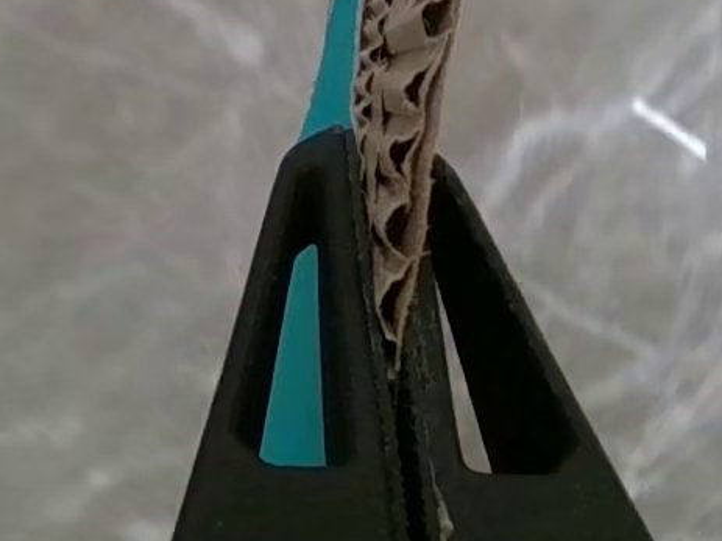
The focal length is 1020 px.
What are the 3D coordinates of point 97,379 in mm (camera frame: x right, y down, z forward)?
(-65, 27, 247)

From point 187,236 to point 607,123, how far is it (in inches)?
4.21

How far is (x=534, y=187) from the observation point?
0.240 meters

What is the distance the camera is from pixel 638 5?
0.255m

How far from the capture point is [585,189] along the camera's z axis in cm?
23.6

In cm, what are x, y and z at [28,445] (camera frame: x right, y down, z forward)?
(-8.1, 4.2, 24.4)

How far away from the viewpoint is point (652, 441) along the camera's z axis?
0.207 meters

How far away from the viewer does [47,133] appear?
0.291 meters

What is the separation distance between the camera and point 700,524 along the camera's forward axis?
198mm

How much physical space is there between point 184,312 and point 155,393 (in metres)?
0.022

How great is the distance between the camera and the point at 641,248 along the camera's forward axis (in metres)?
0.226

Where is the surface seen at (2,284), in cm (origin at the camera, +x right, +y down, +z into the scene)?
(-9.8, 0.4, 26.9)

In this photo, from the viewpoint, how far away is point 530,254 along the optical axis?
23.2 centimetres

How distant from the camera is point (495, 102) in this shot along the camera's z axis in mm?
253

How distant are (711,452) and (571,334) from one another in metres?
0.036

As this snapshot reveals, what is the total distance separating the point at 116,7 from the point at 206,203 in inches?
3.41
